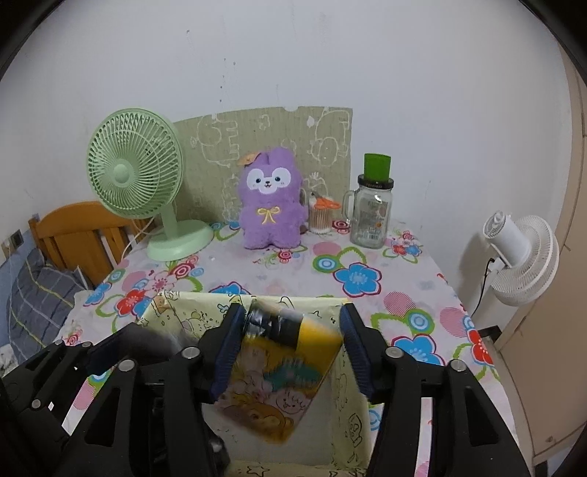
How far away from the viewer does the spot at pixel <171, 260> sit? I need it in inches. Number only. 17.1
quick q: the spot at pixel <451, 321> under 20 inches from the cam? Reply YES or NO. YES
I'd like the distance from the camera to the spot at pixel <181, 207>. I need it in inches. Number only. 22.4
